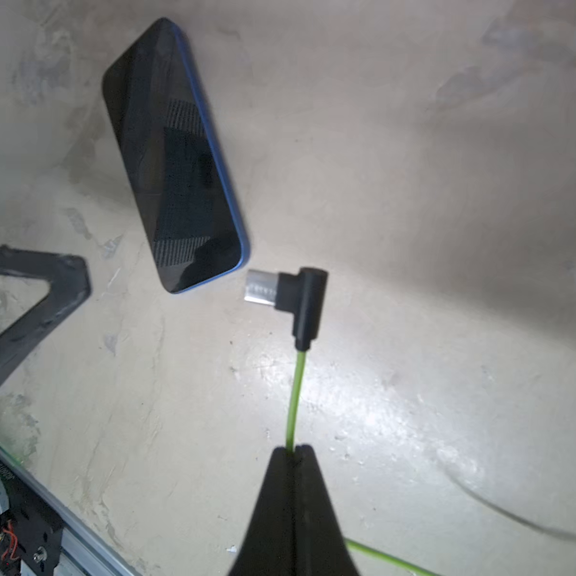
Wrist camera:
Q: From the image, estimate how long the phone really is.
(A) 4.3 in
(B) 6.1 in
A: B
Q: How far back from the lens is the phone?
(A) 14.2 in
(B) 8.3 in
A: B
